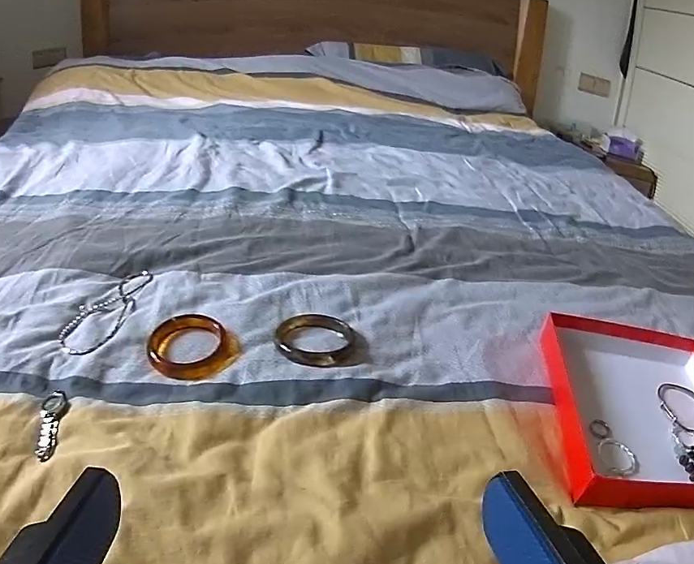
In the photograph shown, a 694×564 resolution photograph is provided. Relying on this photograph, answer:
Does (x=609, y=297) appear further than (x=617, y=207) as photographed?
No

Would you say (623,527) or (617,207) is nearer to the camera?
(623,527)

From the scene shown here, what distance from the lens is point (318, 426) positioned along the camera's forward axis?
370 mm

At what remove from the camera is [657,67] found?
1722 mm

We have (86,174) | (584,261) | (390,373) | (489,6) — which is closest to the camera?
(390,373)

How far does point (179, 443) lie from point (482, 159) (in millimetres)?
961

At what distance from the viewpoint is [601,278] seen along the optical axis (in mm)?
640

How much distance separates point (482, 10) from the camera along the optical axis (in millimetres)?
1765

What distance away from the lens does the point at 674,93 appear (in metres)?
1.636

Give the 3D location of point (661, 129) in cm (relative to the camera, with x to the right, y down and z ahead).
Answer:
(133.3, -67.5, 175.3)

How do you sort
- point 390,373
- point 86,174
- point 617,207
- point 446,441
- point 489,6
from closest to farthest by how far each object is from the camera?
point 446,441
point 390,373
point 86,174
point 617,207
point 489,6

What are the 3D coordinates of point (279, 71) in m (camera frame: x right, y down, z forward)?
(-0.205, -0.693, 1.524)

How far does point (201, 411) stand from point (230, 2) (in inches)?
70.63

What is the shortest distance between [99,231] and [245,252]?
8.32 inches

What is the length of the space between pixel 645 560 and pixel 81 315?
0.549 meters

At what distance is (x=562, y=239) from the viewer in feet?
2.468

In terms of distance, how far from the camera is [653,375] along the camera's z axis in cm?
47.0

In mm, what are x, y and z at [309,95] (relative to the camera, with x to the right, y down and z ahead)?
(-103, -568, 1444)

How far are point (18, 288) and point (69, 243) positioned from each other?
11.5 cm

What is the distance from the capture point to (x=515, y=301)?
56.5 cm

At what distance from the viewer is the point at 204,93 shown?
140.1 cm

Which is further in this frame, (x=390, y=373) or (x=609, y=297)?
(x=609, y=297)

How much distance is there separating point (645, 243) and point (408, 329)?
23.16 inches
